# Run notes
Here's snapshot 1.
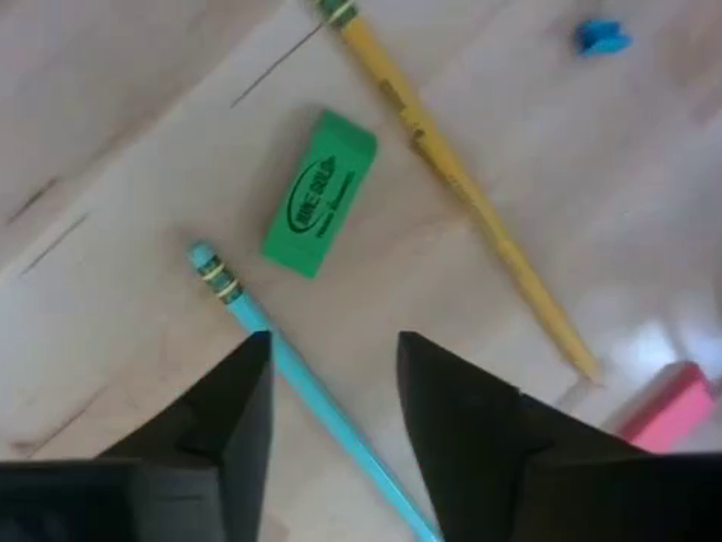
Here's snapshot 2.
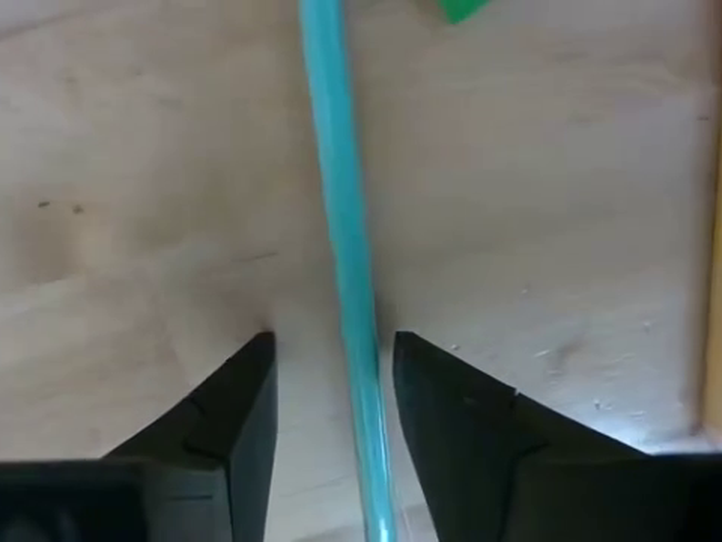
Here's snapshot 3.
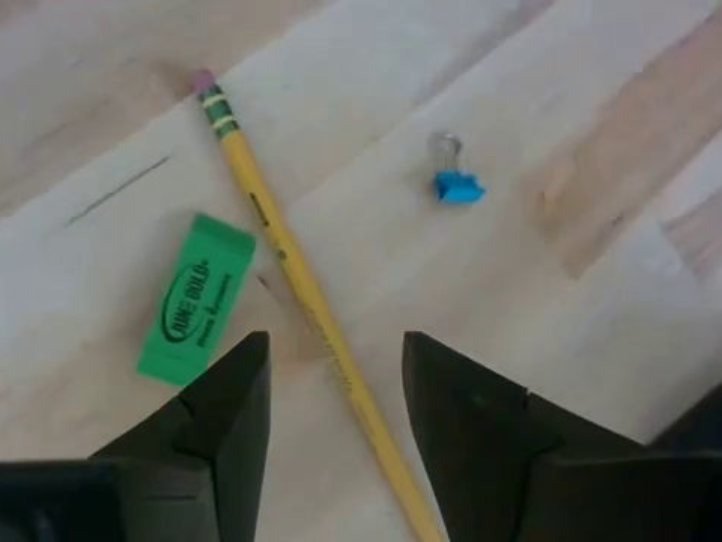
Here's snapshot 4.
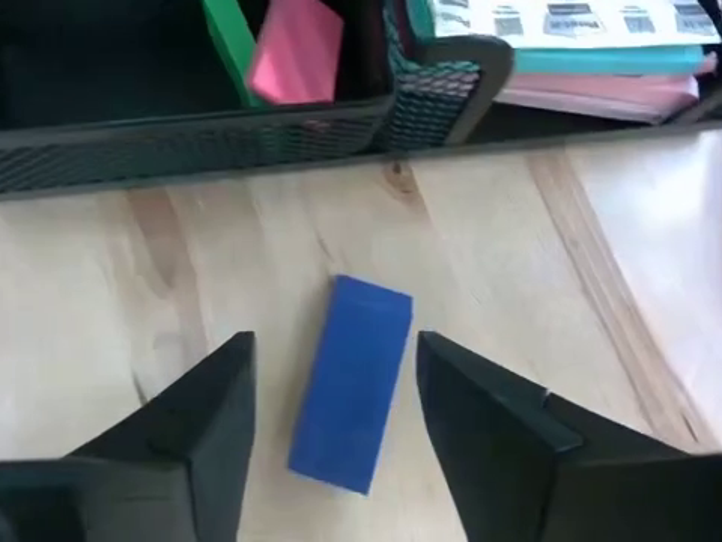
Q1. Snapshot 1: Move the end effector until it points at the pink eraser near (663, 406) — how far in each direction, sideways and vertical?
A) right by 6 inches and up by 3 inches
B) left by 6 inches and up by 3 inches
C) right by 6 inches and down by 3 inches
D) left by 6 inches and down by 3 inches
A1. C

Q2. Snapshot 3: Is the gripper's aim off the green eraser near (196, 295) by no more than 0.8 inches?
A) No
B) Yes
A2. A

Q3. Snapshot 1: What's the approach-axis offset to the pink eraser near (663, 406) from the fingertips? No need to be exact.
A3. 3 inches

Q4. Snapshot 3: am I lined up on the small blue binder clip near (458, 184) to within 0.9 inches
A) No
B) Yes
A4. A

